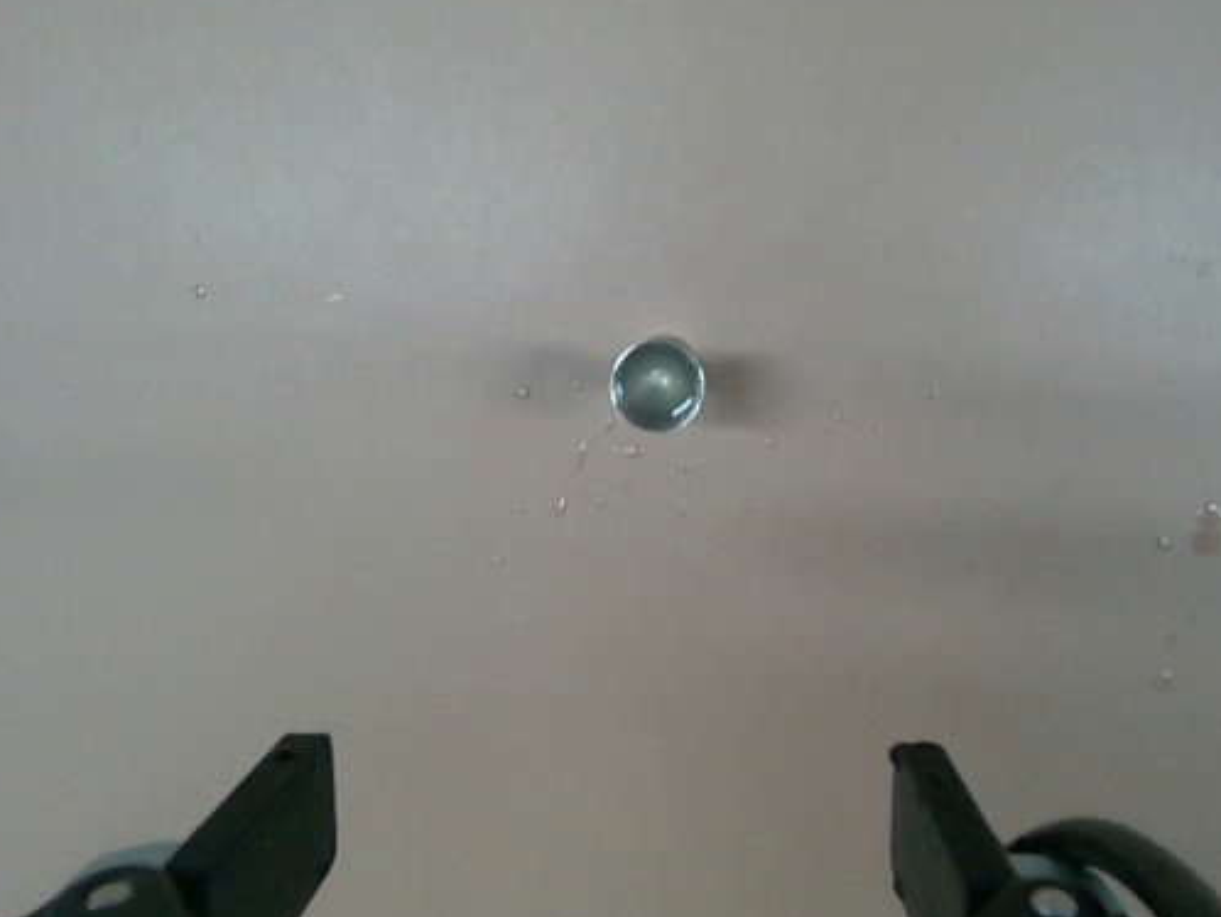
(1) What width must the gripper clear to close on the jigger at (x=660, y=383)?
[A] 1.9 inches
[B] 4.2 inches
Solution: [A]
